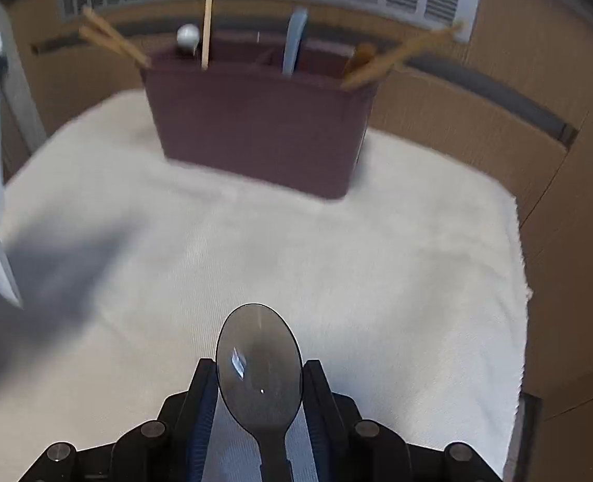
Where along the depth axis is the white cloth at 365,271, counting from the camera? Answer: about 8.7 in
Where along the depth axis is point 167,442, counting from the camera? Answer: about 2.6 in
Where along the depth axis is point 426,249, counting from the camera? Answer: about 9.3 in
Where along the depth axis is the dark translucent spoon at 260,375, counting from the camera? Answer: about 4.2 in
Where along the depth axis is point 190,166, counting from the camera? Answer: about 11.2 in
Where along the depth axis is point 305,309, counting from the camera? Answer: about 7.8 in
